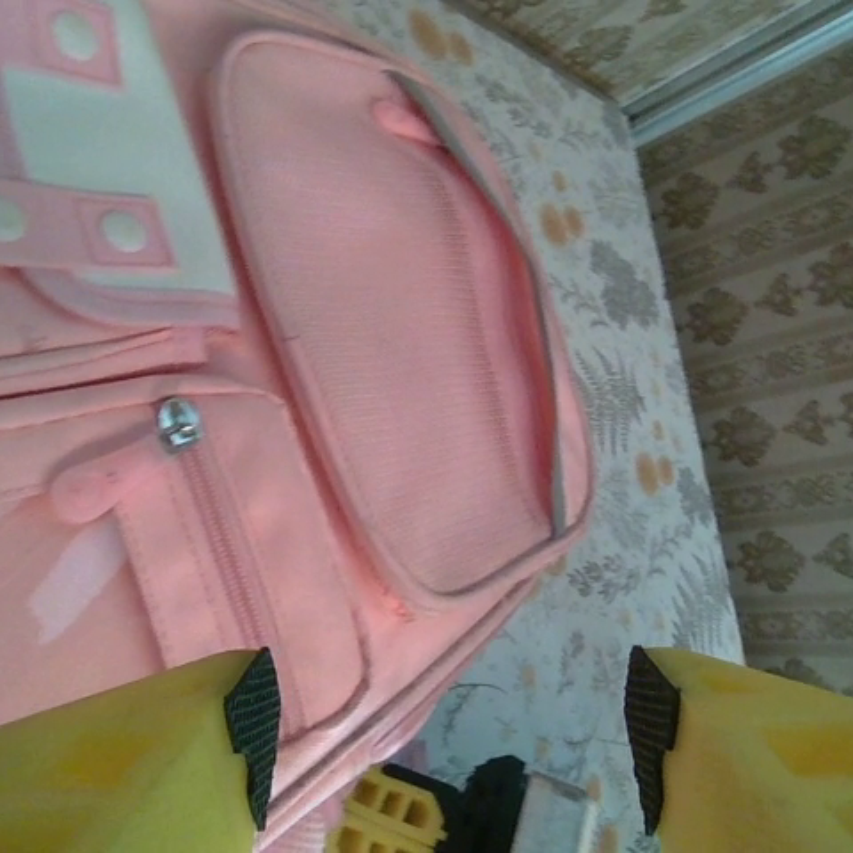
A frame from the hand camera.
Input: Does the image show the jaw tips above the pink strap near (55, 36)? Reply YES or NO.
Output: NO.
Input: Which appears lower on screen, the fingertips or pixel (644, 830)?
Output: Pixel (644, 830).
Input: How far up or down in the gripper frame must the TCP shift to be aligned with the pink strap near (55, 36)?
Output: Up: 3.4 inches.
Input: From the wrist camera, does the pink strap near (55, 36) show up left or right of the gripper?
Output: left
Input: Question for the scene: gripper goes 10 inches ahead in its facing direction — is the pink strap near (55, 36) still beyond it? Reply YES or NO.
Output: NO.
